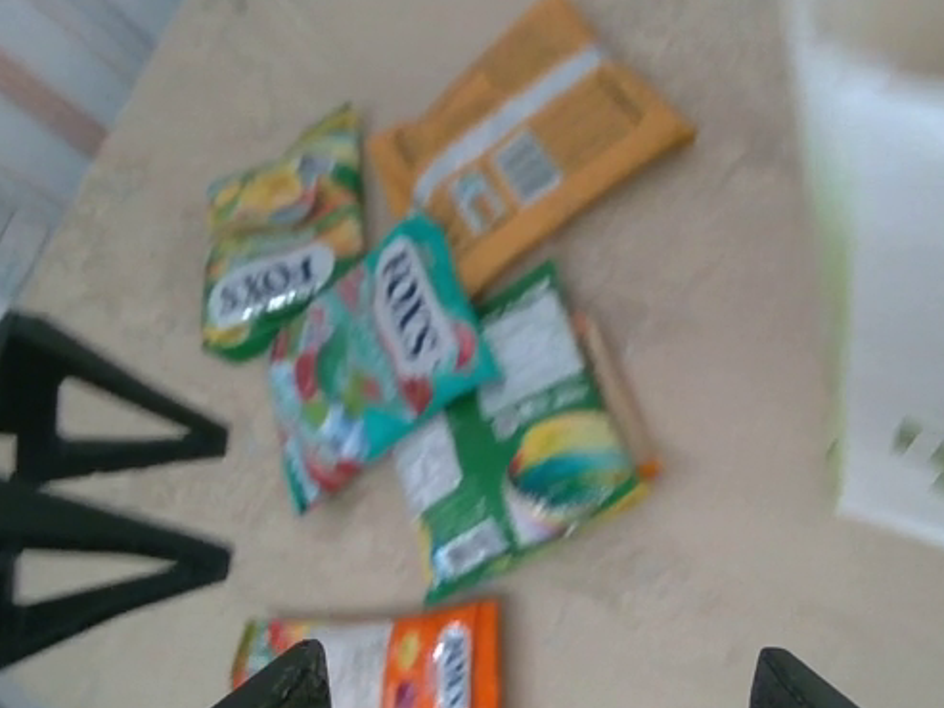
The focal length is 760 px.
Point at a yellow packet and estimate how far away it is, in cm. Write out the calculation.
Location: (546, 123)
Edges: (435, 218), (621, 65)
Size in the image = √((621 − 435)² + (218 − 65)²) = 241 px
Physical size ≈ 14.4 cm
Depth = focal length × physical size ÷ size in the image = 760 × 14.4 ÷ 241 = 45.4 cm
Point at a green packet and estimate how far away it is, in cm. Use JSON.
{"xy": [525, 458], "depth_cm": 37.6}
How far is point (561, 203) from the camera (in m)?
0.440
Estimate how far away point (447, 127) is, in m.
0.472
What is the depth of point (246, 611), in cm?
46.1
